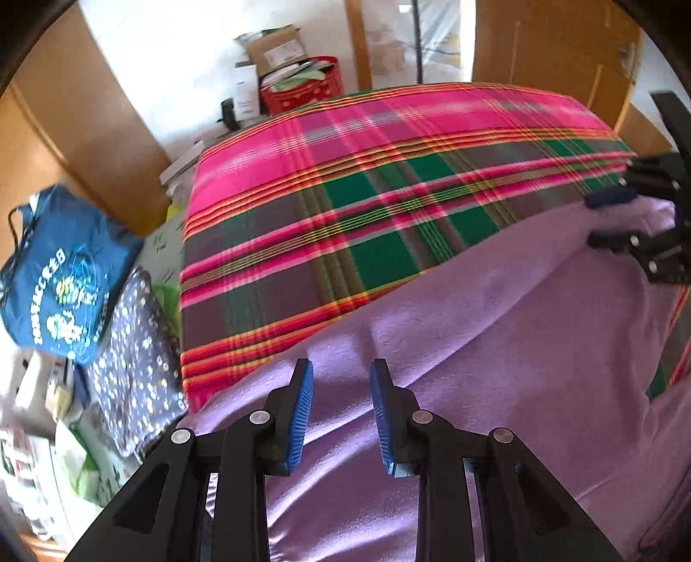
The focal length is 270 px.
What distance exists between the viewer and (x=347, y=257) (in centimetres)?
18.7

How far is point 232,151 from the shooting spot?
27.8 cm

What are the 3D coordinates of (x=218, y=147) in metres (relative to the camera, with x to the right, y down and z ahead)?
(-0.169, -0.199, 0.294)

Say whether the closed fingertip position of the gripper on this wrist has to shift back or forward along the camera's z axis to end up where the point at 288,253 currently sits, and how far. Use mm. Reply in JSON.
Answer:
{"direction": "forward", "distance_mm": 65}

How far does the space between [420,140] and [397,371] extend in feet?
0.749

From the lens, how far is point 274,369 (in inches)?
5.10

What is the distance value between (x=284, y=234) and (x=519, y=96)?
1.445 ft

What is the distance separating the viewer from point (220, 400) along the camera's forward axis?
0.411 feet

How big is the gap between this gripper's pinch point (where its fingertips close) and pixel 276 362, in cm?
3.4

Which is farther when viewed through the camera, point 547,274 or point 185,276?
point 185,276

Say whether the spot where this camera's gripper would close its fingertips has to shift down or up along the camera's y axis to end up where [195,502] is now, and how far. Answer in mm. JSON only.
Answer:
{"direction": "down", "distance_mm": 22}

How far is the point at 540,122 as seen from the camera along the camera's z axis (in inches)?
9.48

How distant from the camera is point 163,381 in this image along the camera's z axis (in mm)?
219

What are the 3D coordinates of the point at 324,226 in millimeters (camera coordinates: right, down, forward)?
(-15, -53, 201)

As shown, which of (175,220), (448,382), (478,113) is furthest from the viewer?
(175,220)

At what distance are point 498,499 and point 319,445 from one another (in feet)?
0.317

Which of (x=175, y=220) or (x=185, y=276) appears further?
(x=175, y=220)

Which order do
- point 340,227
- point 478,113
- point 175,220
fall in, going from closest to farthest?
1. point 340,227
2. point 478,113
3. point 175,220

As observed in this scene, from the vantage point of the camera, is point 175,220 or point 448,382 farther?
point 175,220

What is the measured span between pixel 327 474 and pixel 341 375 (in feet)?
0.184

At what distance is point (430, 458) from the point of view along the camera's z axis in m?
0.060

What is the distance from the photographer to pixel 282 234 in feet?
0.672

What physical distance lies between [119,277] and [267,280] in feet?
1.324

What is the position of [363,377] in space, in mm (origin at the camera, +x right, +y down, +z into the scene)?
(10, 41, 131)

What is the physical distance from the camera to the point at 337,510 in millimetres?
110

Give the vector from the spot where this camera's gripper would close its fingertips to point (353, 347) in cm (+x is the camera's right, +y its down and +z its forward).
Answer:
(0.5, -0.9, 0.3)

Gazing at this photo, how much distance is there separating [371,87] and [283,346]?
51.93 inches
